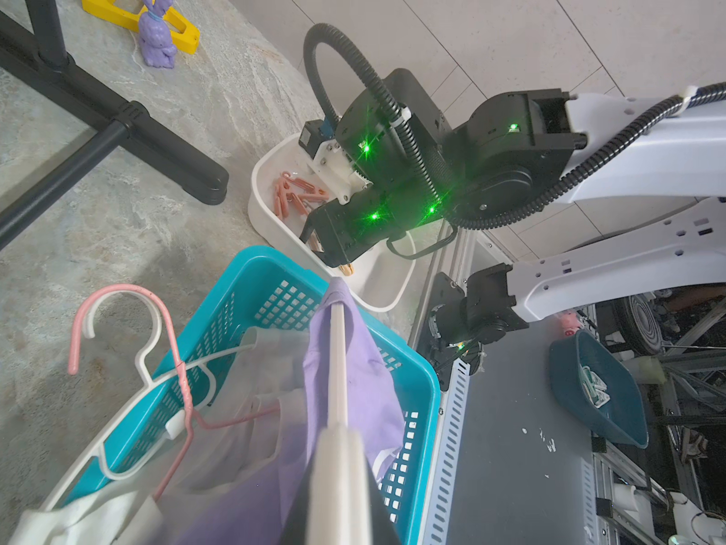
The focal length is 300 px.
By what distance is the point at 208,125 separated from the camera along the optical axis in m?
0.410

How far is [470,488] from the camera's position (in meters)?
0.447

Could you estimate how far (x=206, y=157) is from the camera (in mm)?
345

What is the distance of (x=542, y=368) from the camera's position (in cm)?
67.5

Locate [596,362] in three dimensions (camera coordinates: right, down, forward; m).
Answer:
(0.536, 0.197, 0.744)

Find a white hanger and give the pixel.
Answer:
(337, 359)

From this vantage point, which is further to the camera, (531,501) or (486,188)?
(531,501)

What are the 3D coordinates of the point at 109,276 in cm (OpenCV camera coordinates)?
(-25.4, 0.3, 28.3)

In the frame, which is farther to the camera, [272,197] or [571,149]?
[272,197]

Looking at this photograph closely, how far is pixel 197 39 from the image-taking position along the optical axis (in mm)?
428

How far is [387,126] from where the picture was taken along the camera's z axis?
243 mm

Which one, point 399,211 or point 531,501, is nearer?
point 399,211

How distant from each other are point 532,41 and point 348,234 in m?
0.434

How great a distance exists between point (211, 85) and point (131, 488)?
0.470 m

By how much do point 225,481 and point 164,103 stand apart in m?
0.418

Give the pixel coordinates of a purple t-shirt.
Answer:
[370, 392]

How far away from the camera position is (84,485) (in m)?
0.155

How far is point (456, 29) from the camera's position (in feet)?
1.718

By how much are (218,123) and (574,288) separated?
1.641 feet
